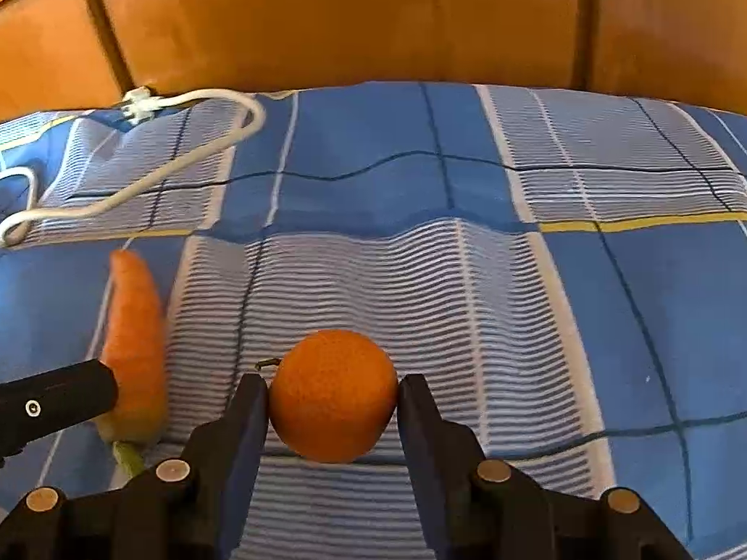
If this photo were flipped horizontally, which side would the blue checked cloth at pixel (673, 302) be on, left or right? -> Left
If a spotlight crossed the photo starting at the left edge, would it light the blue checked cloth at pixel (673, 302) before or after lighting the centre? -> After
